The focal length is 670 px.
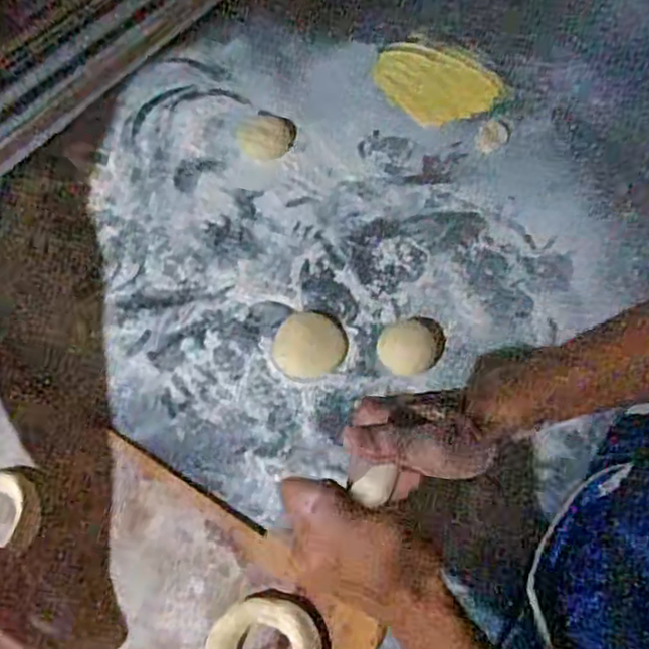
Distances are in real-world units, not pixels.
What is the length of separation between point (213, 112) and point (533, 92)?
34.6cm

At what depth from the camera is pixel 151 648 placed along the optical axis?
0.480 metres

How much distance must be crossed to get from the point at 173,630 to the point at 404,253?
38.0 centimetres

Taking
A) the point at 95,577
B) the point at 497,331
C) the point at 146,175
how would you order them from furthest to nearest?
the point at 146,175 > the point at 497,331 > the point at 95,577

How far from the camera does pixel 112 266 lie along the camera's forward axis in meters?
0.644

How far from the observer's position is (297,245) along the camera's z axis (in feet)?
2.151

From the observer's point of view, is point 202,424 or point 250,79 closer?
point 202,424

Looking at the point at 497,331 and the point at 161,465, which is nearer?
the point at 161,465

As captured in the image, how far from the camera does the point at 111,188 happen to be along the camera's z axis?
2.264 ft

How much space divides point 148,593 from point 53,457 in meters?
0.137

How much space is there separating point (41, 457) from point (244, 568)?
19.1 centimetres

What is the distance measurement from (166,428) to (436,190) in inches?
13.97

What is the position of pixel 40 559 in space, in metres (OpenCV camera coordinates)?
(-0.203, 0.168, 0.482)

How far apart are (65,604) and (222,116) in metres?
0.508

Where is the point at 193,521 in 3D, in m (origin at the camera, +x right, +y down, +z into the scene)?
(-0.102, 0.154, 0.525)

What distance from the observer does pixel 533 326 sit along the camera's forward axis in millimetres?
607

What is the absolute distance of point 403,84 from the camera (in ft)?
2.461

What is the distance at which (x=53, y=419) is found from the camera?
1.857 feet

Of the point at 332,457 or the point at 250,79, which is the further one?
the point at 250,79

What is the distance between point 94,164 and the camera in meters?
0.703

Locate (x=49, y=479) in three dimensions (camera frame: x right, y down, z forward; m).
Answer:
(-0.219, 0.124, 0.538)

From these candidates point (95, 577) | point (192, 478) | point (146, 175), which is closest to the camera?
point (95, 577)

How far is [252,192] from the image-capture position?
684 mm
